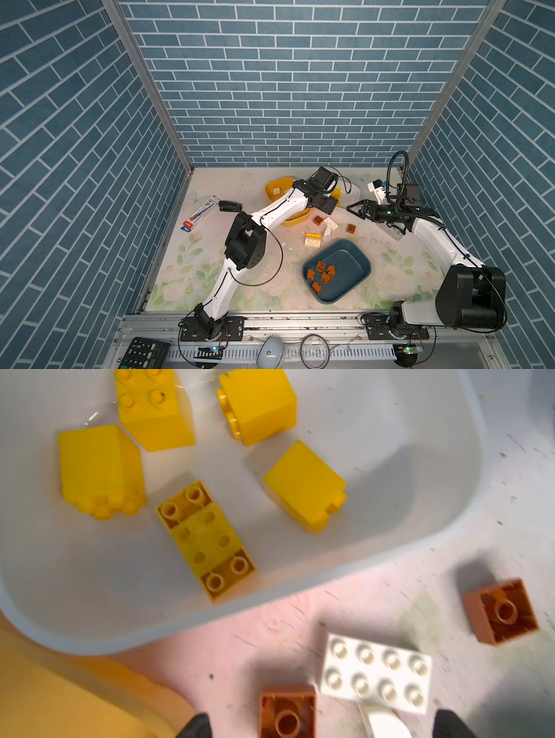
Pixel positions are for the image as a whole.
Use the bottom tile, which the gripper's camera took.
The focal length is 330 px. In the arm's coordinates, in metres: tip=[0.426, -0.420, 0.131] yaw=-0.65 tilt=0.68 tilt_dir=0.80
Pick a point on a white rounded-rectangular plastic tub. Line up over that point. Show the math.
White rounded-rectangular plastic tub: at (450, 417)
Where the gripper would land: (300, 659)
Gap right in the image ≈ 0.083 m
Gap up in the image ≈ 0.131 m
Image right, in the arm's axes = (cos(yaw), sin(yaw)) = (cos(-0.65), sin(-0.65)) = (0.796, -0.605)
Image up, in the arm's axes = (-sin(yaw), cos(yaw)) = (0.605, 0.796)
Move = gap right × image right + gap up × image up = 0.083 × (0.796, -0.605) + 0.131 × (0.605, 0.796) = (0.145, 0.054) m
New position = tip + move = (0.426, -0.420) + (0.145, 0.054) = (0.571, -0.366) m
Distance to move = √(0.145² + 0.054²) = 0.155 m
Lined up before the move (within 0.02 m)? 0.155 ≥ 0.02, so no
